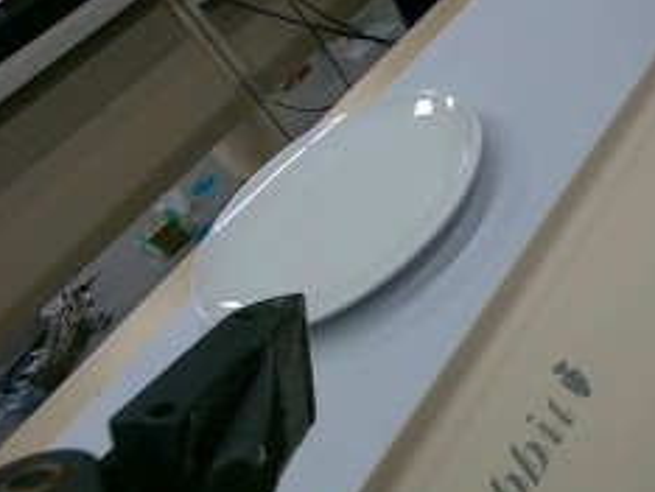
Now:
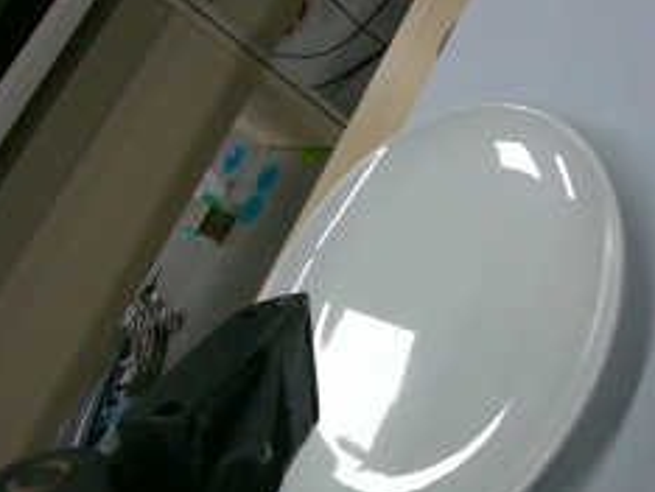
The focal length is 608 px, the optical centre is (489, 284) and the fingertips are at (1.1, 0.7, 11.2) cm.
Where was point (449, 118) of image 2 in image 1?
[403, 99]
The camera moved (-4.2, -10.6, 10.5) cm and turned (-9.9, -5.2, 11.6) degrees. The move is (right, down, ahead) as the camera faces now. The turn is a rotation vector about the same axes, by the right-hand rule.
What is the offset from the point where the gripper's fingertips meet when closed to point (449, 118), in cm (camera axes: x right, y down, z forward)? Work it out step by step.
Match in image 1: (403, 99)
Lens distortion: small
Corrected for the turn = (403, 99) rotated by (9.9, 5.2, -11.6) degrees = (406, -2)
Shift in y = -2 - 118 = -120 px
Pixels from centre = -2 - 284 = -286 px
Depth = (focal length * move down - pixels from centre * move ahead) / shift = (608 * (-10.6) - (-286) * 10.5) / (-120) = (-6444.8 - (-3003)) / (-120) = -3441.8 / (-120) = 28.7 cm
Right of the camera = (x - centre x) * depth / focal length = (449 - 489) * 28.7 / 608 = -1.9 cm
Down from the camera = (y - centre y) * depth / focal length = (118 - 284) * 28.7 / 608 = -7.8 cm
Offset = (right, down, depth) - fingertips = (-1.9, -7.8, 28.7) - (1.1, 0.7, 11.2) = (-3.0, -8.5, 17.5) cm
If I closed now, would that point be between the fingertips? no
